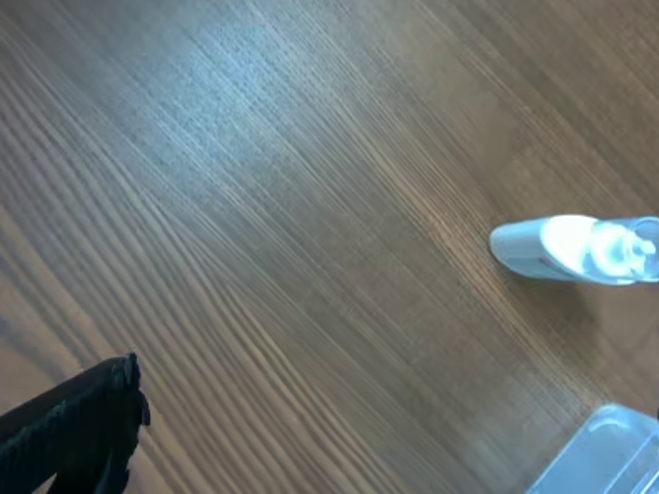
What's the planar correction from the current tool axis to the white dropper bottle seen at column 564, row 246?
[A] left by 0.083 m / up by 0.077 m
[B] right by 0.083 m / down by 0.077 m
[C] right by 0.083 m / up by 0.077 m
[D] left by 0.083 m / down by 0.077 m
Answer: B
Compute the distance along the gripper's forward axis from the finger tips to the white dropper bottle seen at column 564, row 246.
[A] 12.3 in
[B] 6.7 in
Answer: B
